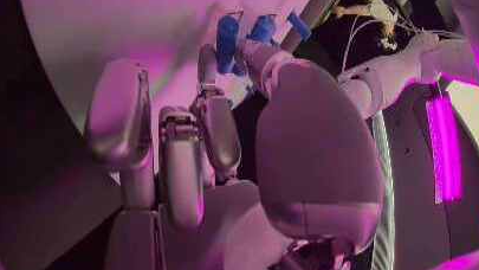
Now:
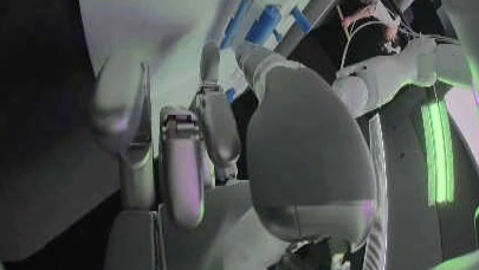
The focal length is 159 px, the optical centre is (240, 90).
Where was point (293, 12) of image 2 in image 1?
[290, 18]
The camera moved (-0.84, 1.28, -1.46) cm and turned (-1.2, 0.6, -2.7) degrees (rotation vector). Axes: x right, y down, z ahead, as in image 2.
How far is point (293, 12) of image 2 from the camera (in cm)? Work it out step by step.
Same point in image 1: (290, 18)
Lens distortion: too large to triangulate
Depth by eye ≈ 25.1 cm
